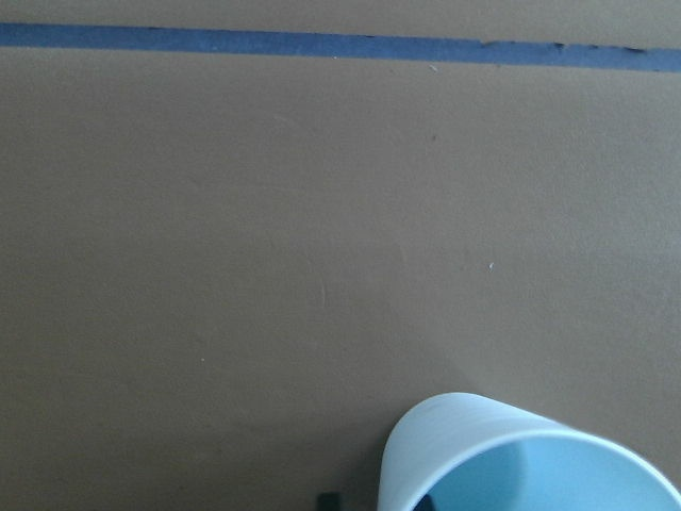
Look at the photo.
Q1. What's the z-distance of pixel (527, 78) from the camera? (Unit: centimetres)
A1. about 20.3 cm

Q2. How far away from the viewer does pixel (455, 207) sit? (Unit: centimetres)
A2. about 19.9 cm

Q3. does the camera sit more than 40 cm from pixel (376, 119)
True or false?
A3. false

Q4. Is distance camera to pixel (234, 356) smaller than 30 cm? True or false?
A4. true

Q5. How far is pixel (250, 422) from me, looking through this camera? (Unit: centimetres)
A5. about 19.2 cm

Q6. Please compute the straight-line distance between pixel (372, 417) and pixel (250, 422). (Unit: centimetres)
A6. about 4.8 cm

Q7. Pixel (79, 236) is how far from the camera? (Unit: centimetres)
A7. about 19.6 cm

